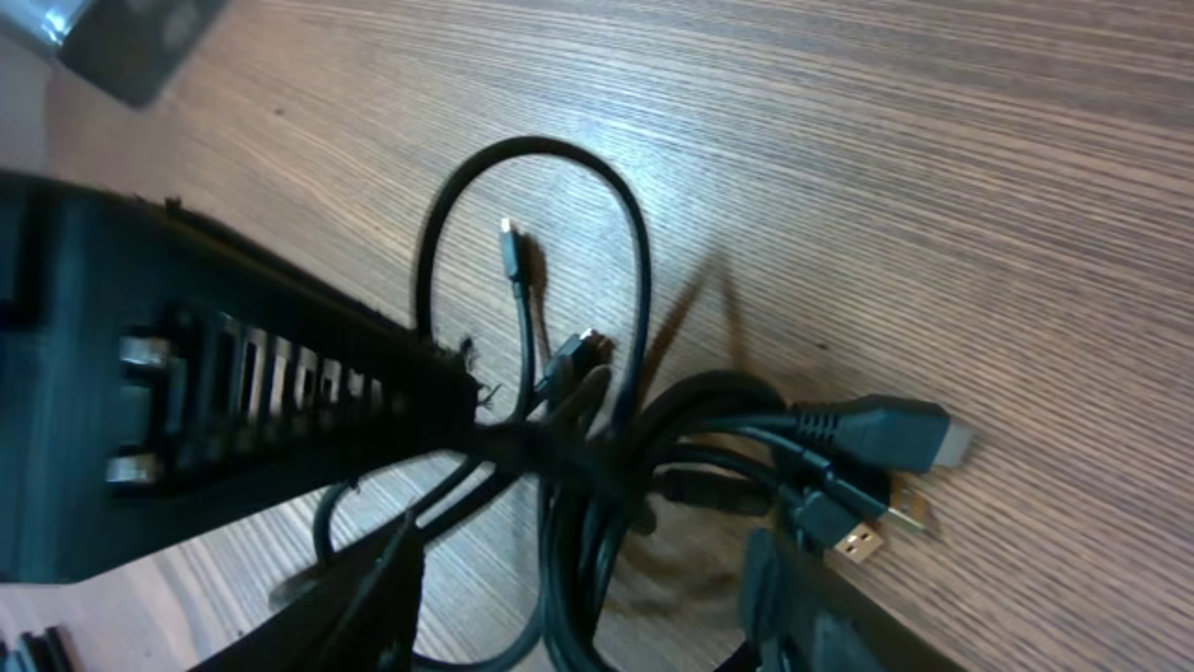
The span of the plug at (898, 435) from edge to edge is 0.021 m.
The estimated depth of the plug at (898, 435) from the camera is 0.171 m.
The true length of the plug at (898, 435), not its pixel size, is 0.051 m.
